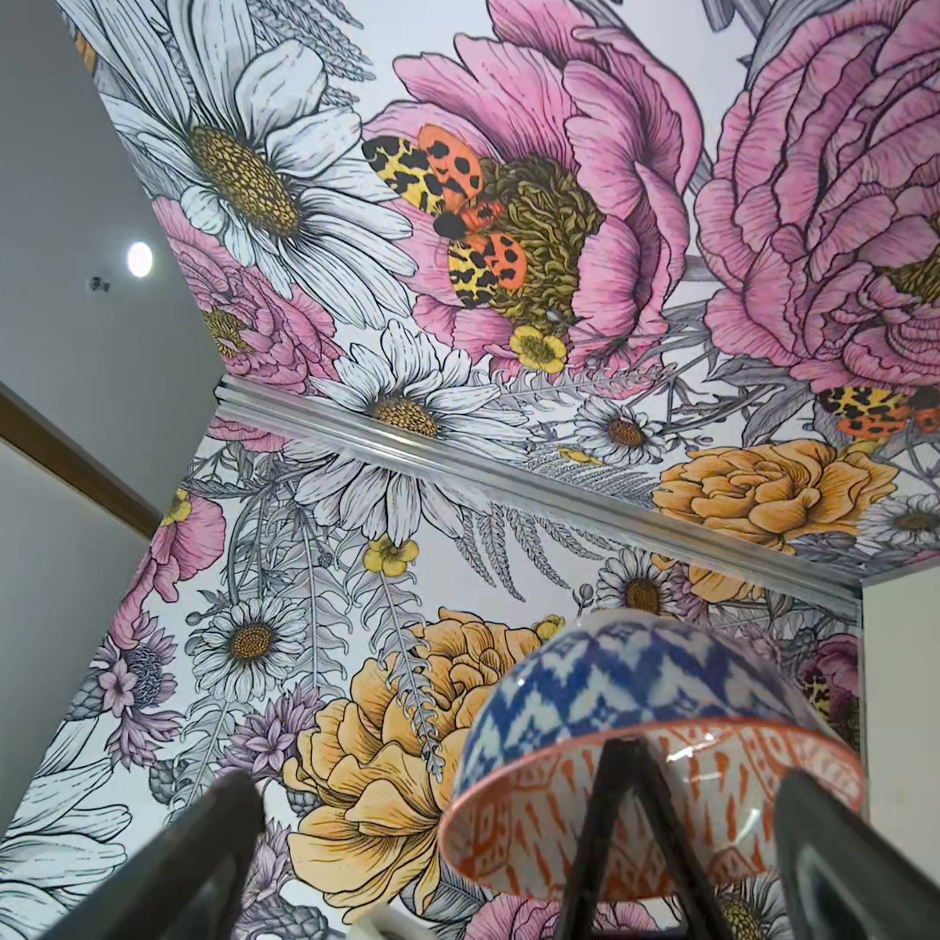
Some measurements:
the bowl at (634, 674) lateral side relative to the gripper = right
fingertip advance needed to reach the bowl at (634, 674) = 3.1 cm
